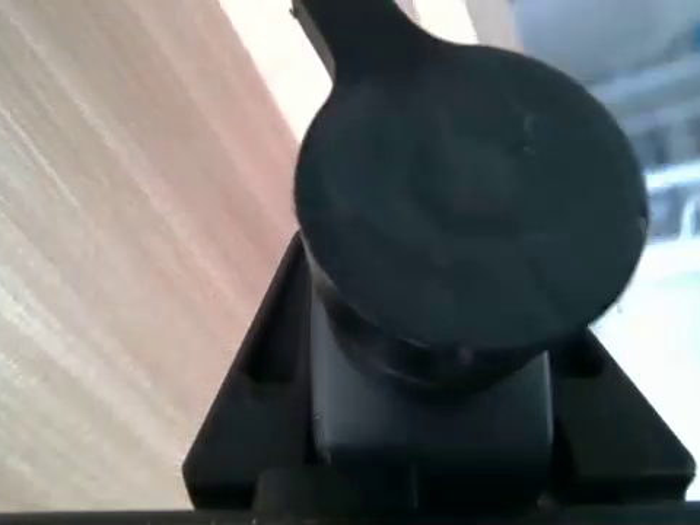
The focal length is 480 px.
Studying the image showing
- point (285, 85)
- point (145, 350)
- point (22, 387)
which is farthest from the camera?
point (285, 85)

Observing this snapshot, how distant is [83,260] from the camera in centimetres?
33.5

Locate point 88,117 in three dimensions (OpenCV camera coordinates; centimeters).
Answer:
(-19.3, -10.7, 35.1)

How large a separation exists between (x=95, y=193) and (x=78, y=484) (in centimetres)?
20.0

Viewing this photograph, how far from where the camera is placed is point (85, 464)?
12.47 inches

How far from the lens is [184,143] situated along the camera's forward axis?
426mm

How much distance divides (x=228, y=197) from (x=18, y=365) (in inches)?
9.03

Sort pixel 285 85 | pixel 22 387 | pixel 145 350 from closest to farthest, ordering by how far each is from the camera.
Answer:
1. pixel 22 387
2. pixel 145 350
3. pixel 285 85

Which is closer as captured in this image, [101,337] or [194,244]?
[101,337]

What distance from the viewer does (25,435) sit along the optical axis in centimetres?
29.0

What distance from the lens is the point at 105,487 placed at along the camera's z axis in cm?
32.5

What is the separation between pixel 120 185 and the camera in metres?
0.367

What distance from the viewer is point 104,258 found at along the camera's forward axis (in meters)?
0.348

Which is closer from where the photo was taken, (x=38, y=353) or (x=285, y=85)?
(x=38, y=353)

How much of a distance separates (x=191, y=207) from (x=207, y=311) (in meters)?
0.093

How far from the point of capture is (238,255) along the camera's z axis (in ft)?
1.530

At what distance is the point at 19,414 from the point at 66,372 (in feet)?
0.116

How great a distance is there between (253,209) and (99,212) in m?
0.166

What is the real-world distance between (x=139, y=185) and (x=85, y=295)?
9.9 centimetres

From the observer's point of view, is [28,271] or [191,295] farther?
[191,295]

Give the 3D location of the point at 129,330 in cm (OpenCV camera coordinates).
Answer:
(-16.5, 5.1, 35.7)

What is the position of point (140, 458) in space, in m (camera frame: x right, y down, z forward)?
(-0.154, 0.145, 0.351)

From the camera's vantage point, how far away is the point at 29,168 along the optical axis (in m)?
0.312
